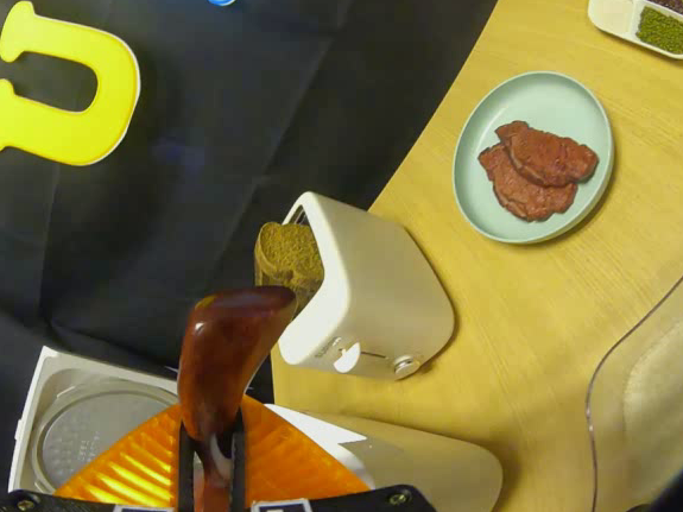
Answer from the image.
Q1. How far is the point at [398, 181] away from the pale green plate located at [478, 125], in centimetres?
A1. 21.3 centimeters

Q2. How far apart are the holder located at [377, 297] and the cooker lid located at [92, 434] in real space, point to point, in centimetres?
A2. 31.5 centimeters

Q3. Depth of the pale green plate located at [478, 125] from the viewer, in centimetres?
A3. 44.8 centimeters

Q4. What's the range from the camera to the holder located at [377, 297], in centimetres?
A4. 34.7 centimeters

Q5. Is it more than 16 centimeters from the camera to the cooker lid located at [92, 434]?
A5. yes

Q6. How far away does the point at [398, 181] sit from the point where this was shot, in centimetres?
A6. 63.8 centimeters

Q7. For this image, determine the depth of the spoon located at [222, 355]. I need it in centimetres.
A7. 9.2 centimeters

